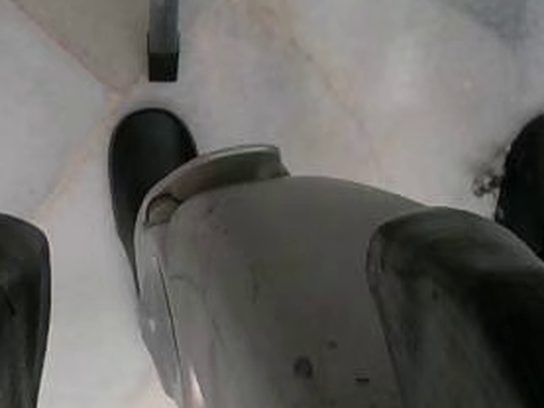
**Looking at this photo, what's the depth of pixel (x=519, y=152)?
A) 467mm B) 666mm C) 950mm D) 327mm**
B

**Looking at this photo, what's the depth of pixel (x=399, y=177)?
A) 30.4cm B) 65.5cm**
B

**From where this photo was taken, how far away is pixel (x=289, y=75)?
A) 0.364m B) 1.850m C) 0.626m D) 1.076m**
C

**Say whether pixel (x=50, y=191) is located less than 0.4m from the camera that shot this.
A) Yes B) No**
B

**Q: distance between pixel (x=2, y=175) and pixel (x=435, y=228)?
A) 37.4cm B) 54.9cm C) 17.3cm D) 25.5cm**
B

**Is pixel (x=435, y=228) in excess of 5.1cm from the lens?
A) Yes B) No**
A

